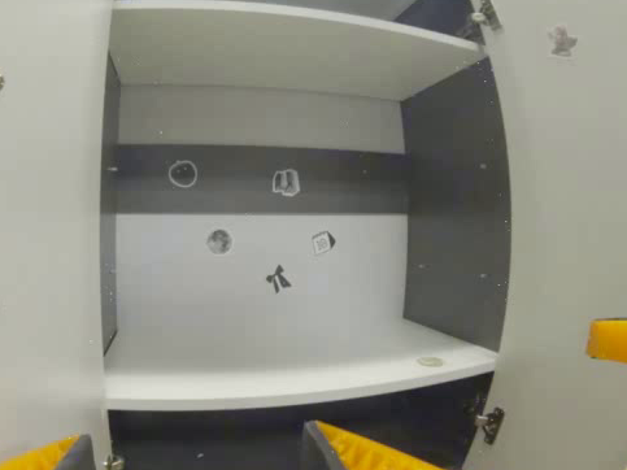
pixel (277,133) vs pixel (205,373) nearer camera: Pixel (205,373)
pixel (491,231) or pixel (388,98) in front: Pixel (491,231)
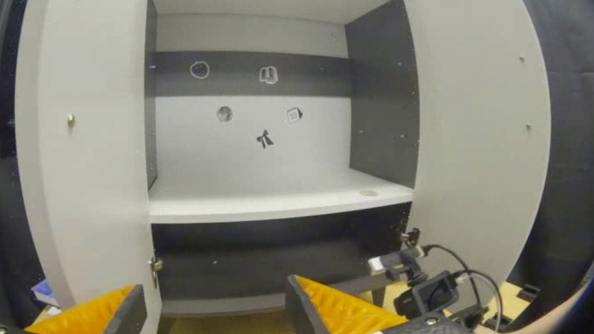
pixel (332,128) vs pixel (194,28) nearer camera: Pixel (194,28)
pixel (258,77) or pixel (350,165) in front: Pixel (258,77)
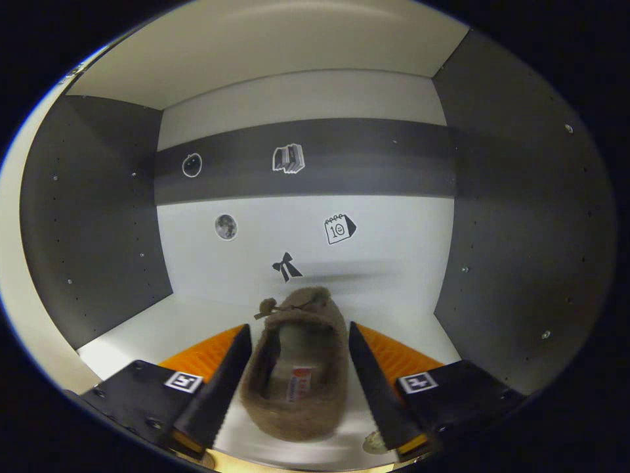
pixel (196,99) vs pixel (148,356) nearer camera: Pixel (148,356)
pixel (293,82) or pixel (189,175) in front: Pixel (293,82)
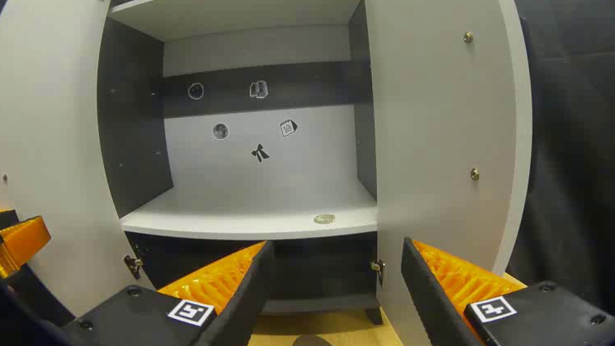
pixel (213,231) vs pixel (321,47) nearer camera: Pixel (213,231)
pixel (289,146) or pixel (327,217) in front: Pixel (327,217)
